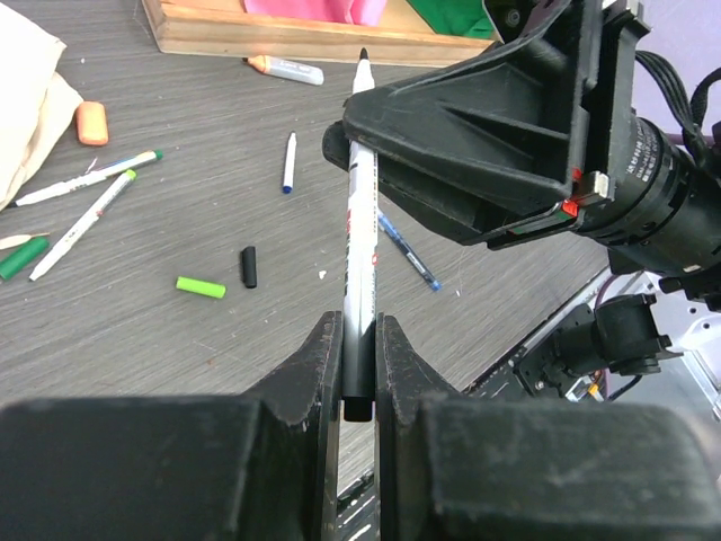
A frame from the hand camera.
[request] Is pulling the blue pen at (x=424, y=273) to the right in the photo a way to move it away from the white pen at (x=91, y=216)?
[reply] yes
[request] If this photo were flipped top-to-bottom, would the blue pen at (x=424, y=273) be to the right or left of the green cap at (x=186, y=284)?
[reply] right
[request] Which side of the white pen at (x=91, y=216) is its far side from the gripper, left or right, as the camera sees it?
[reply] left
